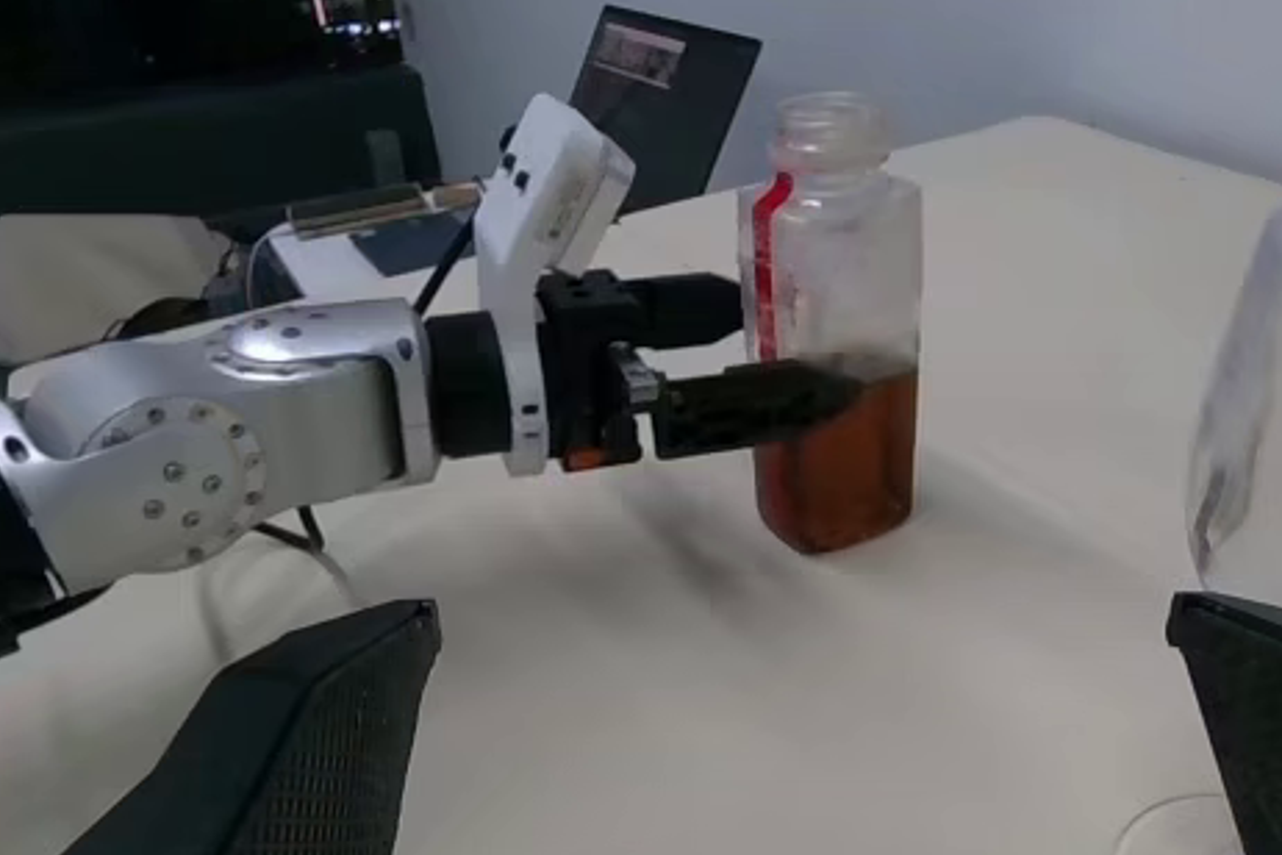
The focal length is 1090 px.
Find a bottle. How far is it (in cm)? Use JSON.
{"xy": [831, 231], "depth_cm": 32.6}
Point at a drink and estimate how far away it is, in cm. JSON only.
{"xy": [836, 487], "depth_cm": 37.8}
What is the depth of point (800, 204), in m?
0.324
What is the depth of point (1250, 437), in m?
0.185
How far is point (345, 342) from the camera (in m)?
0.316
